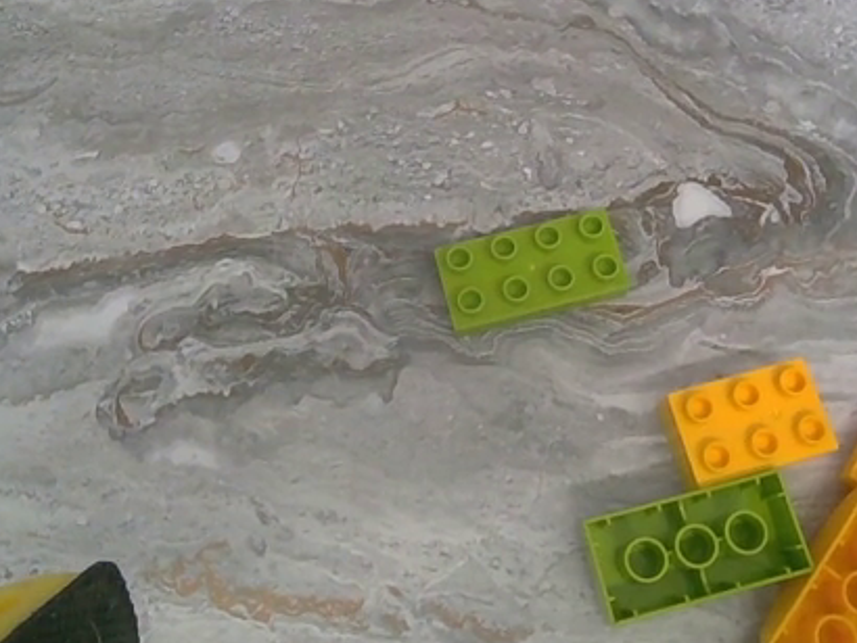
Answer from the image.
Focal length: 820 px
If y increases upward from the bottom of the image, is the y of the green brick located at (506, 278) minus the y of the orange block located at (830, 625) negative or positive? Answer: positive
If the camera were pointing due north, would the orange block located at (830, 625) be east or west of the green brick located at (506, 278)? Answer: east
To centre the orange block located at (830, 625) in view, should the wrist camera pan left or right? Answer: right
